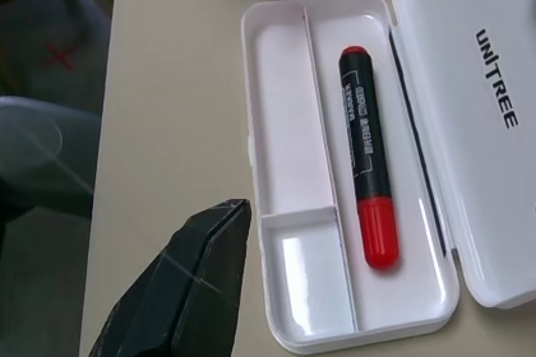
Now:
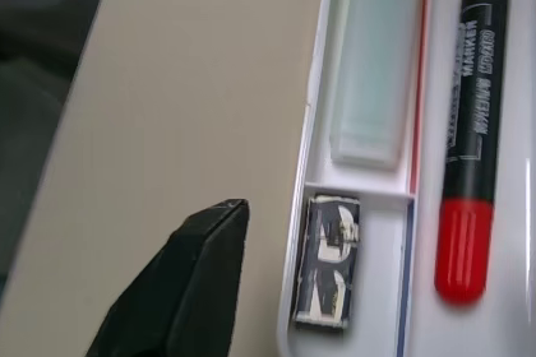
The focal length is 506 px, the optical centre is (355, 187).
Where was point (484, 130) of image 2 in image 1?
[371, 151]
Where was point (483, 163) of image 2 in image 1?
[376, 172]
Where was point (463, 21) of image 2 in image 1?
[343, 85]
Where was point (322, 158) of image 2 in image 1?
[271, 197]
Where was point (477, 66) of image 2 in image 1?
[357, 112]
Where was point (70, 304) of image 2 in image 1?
hidden
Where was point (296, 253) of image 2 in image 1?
[268, 260]
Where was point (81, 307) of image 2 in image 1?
hidden
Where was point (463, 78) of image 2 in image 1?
[351, 122]
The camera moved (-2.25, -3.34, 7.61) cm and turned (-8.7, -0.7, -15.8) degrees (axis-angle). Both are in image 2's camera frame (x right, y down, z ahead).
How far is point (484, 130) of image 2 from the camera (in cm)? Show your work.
Same point in image 1: (371, 151)
Lens distortion: small
Corrected for the turn = (371, 151) rotated by (8.7, 0.7, 15.8) degrees = (398, 80)
Disparity in x = 398 − 484 = -86 px
Pixels from centre = 398 − 355 = 43 px
Depth = (focal length × move right − pixels from centre × move ahead) / disparity = (506 × (-2.25) − 43 × 7.61) / (-86) = (-1138.5 − 327.23) / (-86) = -1465.73 / (-86) = 17.0 cm
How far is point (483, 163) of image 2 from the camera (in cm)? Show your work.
Same point in image 1: (376, 172)
Lens distortion: small
Corrected for the turn = (376, 172) rotated by (8.7, 0.7, 15.8) degrees = (396, 102)
Disparity in x = 396 − 483 = -87 px
Pixels from centre = 396 − 355 = 41 px
Depth = (focal length × move right − pixels from centre × move ahead) / disparity = (506 × (-2.25) − 41 × 7.61) / (-87) = (-1138.5 − 312.01) / (-87) = -1450.51 / (-87) = 16.7 cm
